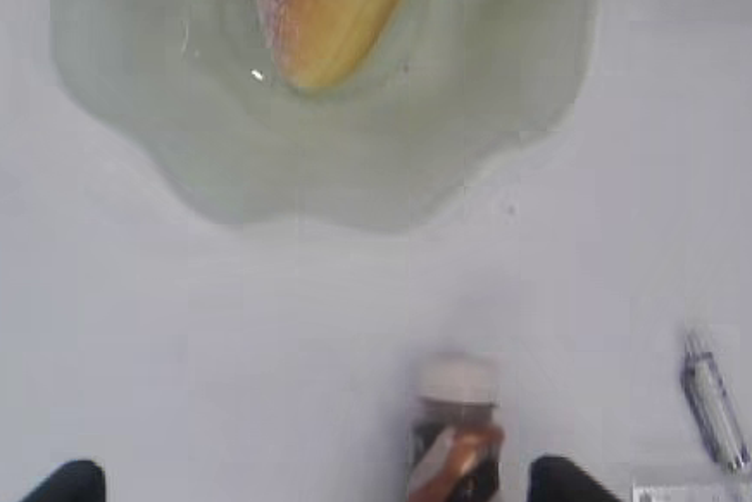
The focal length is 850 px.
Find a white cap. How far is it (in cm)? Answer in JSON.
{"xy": [454, 376], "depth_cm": 33.8}
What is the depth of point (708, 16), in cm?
37.8
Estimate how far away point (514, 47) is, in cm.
35.2
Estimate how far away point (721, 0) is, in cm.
37.8
